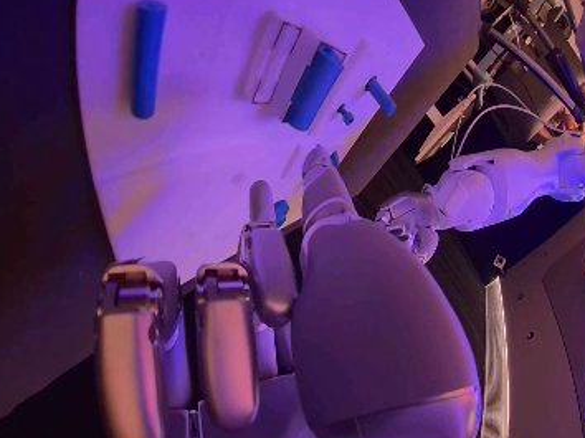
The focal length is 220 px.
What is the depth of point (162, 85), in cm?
9.9
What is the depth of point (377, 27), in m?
0.181
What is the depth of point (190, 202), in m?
0.199
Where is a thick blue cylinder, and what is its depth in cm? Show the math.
Pixel: (324, 70)
Endpoints: (292, 124), (334, 51)
Apparent span = √((334 - 292)² + (124 - 51)²) = 84 px
Physical span ≈ 6.0 cm
Distance from the camera = focal length · physical span / apparent span = 220 · 6.0 / 84 = 15.7 cm
